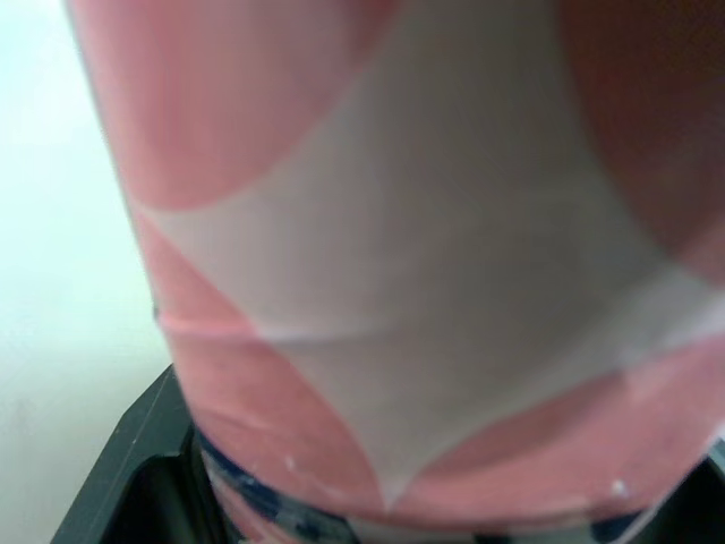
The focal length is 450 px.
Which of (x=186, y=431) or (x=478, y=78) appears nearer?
(x=186, y=431)

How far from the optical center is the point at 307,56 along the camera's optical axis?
91 millimetres

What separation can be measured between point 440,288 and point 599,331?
0.03 meters

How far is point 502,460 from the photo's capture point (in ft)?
0.20

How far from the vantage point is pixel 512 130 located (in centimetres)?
9.1

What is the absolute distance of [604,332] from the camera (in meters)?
0.09

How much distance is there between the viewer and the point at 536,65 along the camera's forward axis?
0.09 metres

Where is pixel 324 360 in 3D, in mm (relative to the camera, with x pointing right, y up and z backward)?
(-7, -16, -78)

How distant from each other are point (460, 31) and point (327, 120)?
0.102ft

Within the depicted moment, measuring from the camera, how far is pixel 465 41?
0.283 ft

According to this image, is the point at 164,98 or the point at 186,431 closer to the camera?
the point at 186,431

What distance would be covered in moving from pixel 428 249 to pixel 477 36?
43 millimetres

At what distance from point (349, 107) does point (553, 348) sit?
0.06m

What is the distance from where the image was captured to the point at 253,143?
99 mm

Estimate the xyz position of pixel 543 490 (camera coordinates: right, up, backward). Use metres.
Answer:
(0.022, -0.027, -0.055)

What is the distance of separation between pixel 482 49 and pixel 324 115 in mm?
34

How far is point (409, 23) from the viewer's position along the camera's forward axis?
0.282ft

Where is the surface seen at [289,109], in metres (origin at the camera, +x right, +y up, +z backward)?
(-0.016, 0.035, -0.095)

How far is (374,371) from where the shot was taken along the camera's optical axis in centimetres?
7.6
